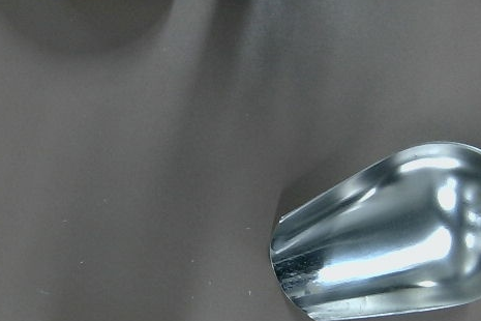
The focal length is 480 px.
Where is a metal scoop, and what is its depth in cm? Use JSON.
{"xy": [423, 232], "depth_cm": 29.3}
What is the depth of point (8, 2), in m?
0.335
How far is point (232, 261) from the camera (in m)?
0.319
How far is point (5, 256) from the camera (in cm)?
32.3
